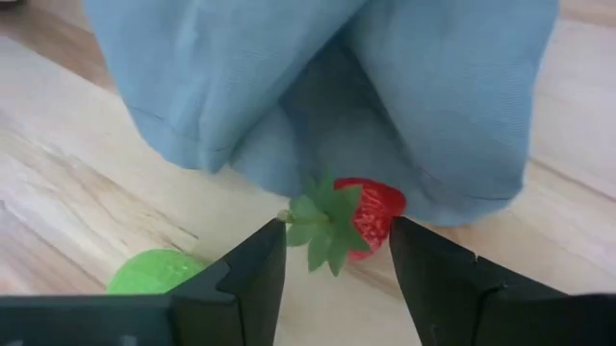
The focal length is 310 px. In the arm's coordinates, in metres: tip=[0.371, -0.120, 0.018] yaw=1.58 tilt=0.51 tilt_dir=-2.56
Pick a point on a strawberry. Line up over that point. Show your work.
Strawberry: pixel (365, 218)
Going straight down, the gripper lands at: (342, 226)
Gap right in the picture ≈ 0.008 m
Gap up in the picture ≈ 0.004 m
Picture right, in the arm's axes = (cos(yaw), sin(yaw)) = (cos(1.58), sin(1.58)) = (-0.009, 1.000)
Picture up, in the arm's axes = (-sin(yaw), cos(yaw)) = (-1.000, -0.009)
Move = gap right · picture right + gap up · picture up = 0.008 · (-0.009, 1.000) + 0.004 · (-1.000, -0.009) = (-0.004, 0.008) m
New position = tip + move = (0.371, -0.120) + (-0.004, 0.008) = (0.367, -0.112) m
Length of the move = √((-0.004)² + 0.008²) = 0.009 m
Lined up to begin with (within 0.02 m)? 0.009 < 0.02, so yes
